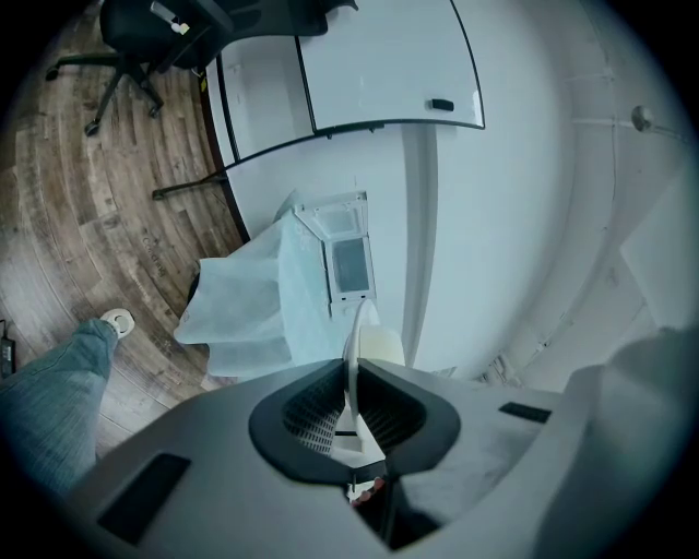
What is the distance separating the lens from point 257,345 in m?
0.400

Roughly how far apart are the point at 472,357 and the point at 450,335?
0.995 m

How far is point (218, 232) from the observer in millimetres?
983

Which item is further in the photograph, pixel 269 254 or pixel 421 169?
pixel 421 169

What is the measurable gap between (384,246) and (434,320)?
3.057ft

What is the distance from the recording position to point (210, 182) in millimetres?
871

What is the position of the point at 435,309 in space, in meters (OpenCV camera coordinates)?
(0.817, 0.290, 1.454)

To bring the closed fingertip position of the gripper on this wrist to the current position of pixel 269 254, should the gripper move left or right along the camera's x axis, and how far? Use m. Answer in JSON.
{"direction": "left", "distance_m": 0.228}

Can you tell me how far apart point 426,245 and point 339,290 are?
84.4 cm

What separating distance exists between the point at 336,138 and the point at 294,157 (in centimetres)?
30.4

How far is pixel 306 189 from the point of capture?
3.401 feet

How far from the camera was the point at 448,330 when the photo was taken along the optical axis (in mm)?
1647

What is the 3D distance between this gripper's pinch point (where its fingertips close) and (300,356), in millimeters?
421

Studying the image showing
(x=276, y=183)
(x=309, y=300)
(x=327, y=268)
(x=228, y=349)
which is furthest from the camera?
(x=276, y=183)

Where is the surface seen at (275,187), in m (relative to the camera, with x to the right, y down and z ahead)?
(-0.518, -0.649, 1.017)

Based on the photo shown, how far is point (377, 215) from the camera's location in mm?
1146

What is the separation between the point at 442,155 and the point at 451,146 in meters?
0.085

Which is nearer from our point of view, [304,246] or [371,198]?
[304,246]

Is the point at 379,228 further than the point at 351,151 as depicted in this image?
Yes

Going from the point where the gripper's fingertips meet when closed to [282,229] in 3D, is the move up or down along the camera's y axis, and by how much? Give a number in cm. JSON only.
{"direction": "up", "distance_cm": 20.0}

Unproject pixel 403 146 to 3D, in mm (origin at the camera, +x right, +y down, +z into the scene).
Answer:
(354, -867, 879)

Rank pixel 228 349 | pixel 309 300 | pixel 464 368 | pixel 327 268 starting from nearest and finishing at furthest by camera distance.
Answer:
pixel 228 349 < pixel 309 300 < pixel 327 268 < pixel 464 368

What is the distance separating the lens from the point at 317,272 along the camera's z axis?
760 mm

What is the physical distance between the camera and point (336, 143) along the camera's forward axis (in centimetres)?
87.5

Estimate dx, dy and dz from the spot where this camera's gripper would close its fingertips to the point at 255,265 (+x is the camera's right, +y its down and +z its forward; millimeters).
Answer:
(-262, -89, 299)

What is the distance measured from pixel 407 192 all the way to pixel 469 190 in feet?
1.384

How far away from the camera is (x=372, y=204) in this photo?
1104 mm
